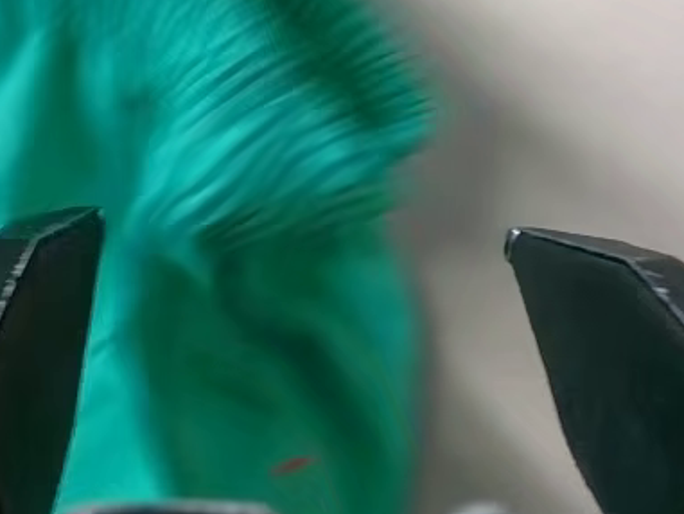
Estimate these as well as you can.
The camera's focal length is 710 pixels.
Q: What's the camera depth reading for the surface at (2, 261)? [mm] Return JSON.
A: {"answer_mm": 68}
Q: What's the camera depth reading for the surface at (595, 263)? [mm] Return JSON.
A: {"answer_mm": 84}
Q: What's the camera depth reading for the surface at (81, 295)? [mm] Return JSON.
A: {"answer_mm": 86}
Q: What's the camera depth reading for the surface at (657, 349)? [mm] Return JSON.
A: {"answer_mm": 74}
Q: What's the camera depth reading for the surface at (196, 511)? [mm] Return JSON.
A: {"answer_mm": 57}
